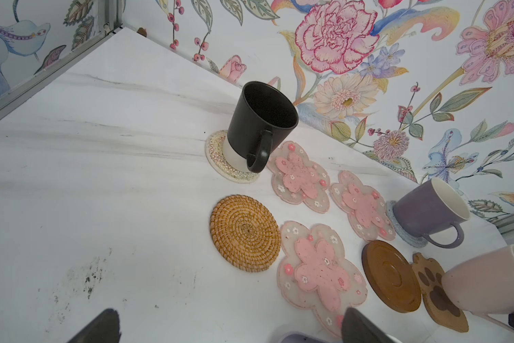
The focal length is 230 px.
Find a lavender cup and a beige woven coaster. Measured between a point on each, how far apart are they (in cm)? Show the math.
Lavender cup: at (433, 209), depth ≈ 41.7 cm
Beige woven coaster: at (244, 226), depth ≈ 32.2 cm
Gap in the image plane ≈ 34.9 cm
Depth gap = 41.7 - 32.2 = 9.5 cm
Straight-line distance = sqrt(gap in the image plane^2 + depth gap^2) = sqrt(34.9^2 + 9.5^2) = 36.2 cm
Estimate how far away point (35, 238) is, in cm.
22.3
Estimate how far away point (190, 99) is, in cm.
42.9
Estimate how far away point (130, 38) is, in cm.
45.7
